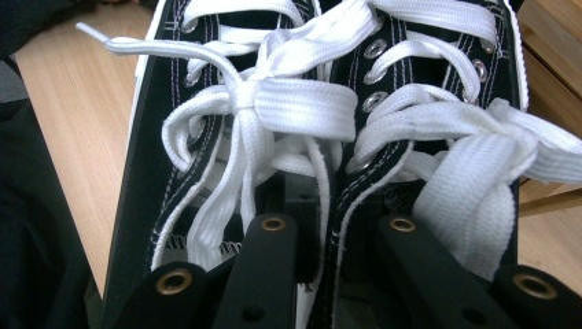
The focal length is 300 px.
The depth of point column 66, row 132 is 30.6 centimeters.
Along the camera's viewing axis, point column 482, row 102 is 10.5 centimeters out.
Measured from the camera, the closer of point column 15, row 121 and the sneakers at column 330, row 103 is the sneakers at column 330, row 103.
The distance from the camera to point column 87, row 21 is 35.4 centimeters.
